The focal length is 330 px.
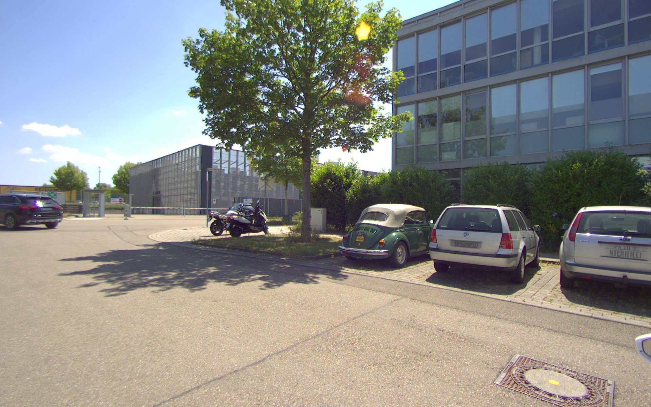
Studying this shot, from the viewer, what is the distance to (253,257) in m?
8.30

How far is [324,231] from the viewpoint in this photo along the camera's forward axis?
1445 centimetres

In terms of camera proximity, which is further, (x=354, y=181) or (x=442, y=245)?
(x=354, y=181)

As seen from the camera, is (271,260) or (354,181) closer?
(271,260)

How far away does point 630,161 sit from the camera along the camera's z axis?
34.7 ft

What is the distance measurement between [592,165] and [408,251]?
6.52 m

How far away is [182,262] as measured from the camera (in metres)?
7.55

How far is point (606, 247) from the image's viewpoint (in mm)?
5289

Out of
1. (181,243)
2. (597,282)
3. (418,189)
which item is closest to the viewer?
(597,282)

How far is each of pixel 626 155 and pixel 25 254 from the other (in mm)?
17335

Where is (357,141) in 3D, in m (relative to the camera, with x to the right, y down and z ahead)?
(1.13, -2.37, 12.77)

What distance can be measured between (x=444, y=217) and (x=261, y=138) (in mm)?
8297

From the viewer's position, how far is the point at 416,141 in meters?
17.8

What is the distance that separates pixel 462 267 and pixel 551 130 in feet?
33.6

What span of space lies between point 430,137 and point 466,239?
12.0 metres

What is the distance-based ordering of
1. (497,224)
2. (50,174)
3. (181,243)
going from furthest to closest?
(50,174)
(181,243)
(497,224)

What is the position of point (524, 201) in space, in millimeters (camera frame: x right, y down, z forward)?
(7409, -169, 12600)

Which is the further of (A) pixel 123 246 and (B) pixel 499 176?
(B) pixel 499 176

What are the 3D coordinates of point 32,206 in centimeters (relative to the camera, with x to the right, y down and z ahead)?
(-1363, 1, 1538)

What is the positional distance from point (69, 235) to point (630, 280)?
15.1 m

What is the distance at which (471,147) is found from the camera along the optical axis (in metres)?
16.1

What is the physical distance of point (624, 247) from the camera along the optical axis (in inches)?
202

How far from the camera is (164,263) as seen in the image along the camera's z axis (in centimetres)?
749
